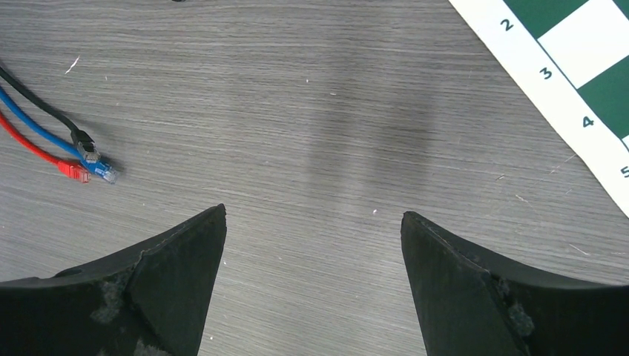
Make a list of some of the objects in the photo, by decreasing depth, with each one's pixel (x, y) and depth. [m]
- red ethernet cable: [73, 170], 0.310 m
- blue ethernet cable: [101, 168], 0.302 m
- black ethernet cable: [81, 141], 0.289 m
- green white checkered board: [570, 58], 0.184 m

